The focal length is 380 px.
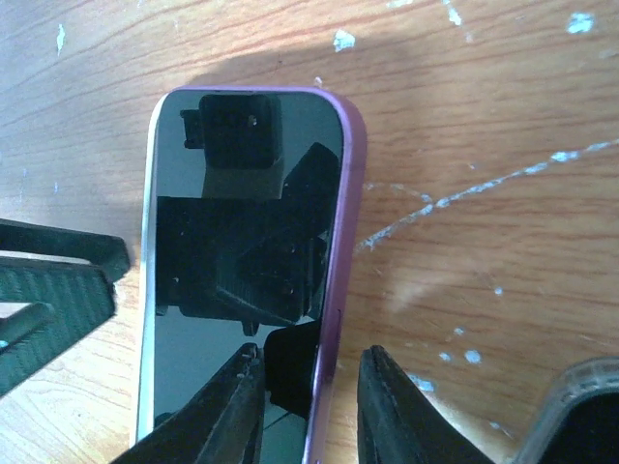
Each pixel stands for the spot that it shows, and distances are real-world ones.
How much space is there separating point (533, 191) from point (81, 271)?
11.6 cm

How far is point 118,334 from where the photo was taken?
0.172 meters

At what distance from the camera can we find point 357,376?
107 mm

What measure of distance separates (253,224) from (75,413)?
0.585 feet

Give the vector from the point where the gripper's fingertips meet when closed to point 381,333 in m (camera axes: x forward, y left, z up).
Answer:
(0.006, -0.018, 0.005)

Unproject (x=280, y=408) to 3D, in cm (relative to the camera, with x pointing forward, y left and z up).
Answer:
(10.7, 0.8, -5.1)

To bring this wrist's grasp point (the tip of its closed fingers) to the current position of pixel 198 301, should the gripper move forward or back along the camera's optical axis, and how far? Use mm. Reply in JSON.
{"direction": "forward", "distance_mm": 20}

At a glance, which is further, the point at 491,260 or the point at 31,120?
the point at 31,120

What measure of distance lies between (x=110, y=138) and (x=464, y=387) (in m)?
0.160

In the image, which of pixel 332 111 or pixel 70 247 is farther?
pixel 70 247

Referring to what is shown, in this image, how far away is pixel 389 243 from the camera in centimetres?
9.8

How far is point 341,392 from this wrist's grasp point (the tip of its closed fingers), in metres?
0.023

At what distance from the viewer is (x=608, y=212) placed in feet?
0.241

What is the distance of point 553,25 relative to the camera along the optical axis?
2.96 inches

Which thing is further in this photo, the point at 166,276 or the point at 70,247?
the point at 70,247

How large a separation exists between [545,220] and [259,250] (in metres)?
0.069

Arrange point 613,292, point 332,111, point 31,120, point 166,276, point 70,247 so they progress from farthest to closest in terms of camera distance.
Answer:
point 31,120, point 70,247, point 166,276, point 332,111, point 613,292

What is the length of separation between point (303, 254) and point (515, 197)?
0.170 feet

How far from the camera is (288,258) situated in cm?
10.2

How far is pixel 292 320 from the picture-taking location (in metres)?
0.103

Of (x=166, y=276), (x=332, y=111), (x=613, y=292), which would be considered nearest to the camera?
(x=613, y=292)

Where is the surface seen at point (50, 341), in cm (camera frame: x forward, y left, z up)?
(10.3, 7.1, -3.1)

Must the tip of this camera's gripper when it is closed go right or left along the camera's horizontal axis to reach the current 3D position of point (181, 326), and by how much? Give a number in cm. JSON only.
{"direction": "left", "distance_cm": 4.2}

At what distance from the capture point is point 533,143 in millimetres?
79

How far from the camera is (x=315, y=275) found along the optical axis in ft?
0.326

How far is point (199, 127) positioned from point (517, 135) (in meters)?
0.082

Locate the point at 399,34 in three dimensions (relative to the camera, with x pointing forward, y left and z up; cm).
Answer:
(9.2, -2.2, 4.8)
